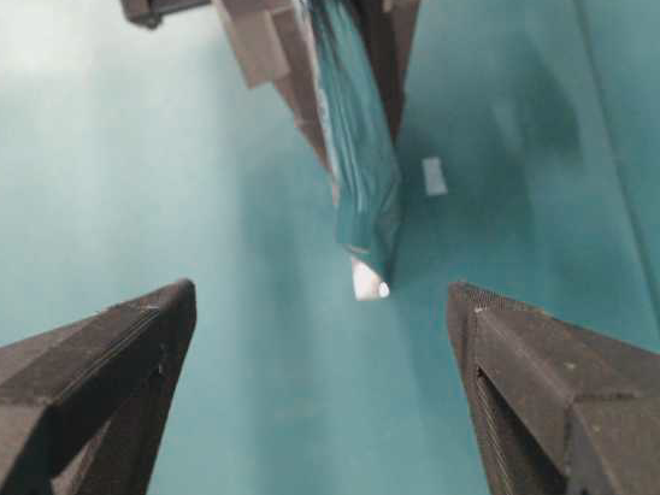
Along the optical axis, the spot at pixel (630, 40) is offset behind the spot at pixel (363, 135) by 14.3 centimetres.
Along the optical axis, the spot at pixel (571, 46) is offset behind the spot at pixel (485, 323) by 26.3 centimetres.
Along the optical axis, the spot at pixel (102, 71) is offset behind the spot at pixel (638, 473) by 31.9 centimetres.
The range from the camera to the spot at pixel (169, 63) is 39.5 centimetres.
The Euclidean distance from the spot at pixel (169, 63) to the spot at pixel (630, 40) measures 22.8 centimetres.
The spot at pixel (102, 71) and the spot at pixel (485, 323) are 32.1 centimetres apart.
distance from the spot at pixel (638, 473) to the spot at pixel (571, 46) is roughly 34.5 centimetres
